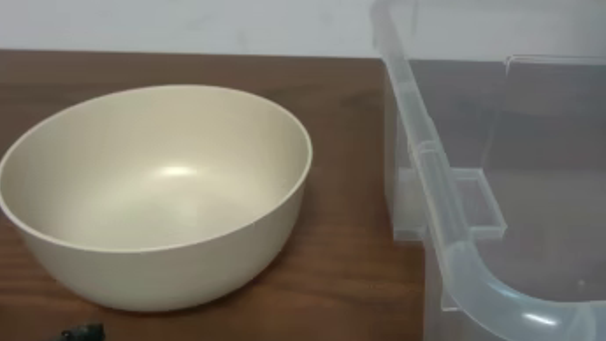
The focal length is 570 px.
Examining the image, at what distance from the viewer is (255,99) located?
36.9 centimetres

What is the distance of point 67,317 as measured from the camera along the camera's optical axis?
0.311 m

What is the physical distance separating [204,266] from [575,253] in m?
0.226

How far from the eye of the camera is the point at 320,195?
0.398 meters

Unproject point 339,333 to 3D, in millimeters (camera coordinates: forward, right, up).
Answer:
(298, 20, -84)

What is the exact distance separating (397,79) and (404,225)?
130 millimetres

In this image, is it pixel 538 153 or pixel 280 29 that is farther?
pixel 280 29

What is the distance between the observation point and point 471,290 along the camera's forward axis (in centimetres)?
14.7

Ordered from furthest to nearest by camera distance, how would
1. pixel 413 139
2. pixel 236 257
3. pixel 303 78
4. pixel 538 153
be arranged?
pixel 303 78, pixel 538 153, pixel 236 257, pixel 413 139

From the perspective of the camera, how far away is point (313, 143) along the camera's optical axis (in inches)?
17.98

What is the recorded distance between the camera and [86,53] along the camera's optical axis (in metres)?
0.601

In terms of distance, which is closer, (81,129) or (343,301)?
(343,301)

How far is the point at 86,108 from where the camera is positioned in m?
0.360

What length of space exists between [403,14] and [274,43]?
27.0 centimetres

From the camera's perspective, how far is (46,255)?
0.273m

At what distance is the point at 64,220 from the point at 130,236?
1.48 inches

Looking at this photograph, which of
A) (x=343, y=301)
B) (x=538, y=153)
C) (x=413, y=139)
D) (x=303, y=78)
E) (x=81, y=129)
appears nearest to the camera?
(x=413, y=139)

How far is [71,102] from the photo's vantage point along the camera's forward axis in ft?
1.669

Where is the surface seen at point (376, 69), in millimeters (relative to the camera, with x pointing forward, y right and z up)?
(577, 77, 104)

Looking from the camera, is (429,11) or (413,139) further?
(429,11)

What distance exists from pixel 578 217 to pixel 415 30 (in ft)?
0.553

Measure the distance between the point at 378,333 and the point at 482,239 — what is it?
95 mm

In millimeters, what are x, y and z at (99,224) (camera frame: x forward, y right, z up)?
(360, -121, -32)
